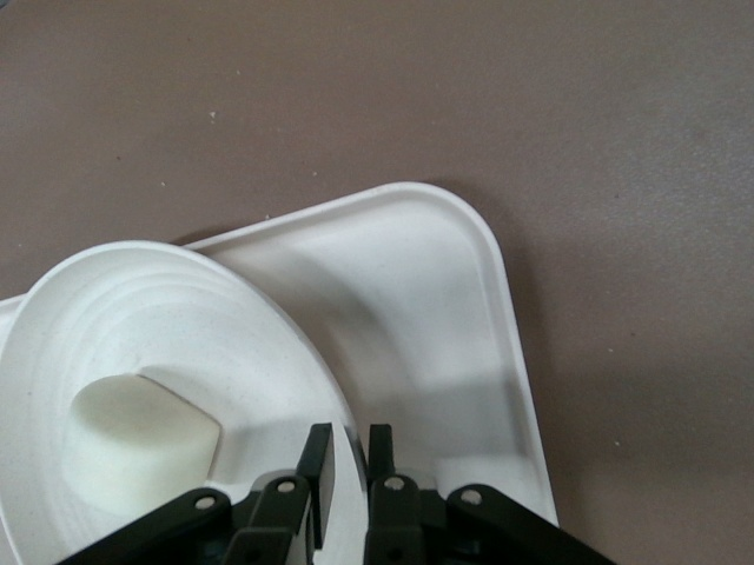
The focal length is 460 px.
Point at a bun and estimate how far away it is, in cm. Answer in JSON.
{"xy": [141, 443], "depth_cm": 17.5}
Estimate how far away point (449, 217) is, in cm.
16.2
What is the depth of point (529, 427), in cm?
15.8
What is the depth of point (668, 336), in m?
0.145
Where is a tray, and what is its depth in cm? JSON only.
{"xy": [470, 306], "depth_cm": 16.1}
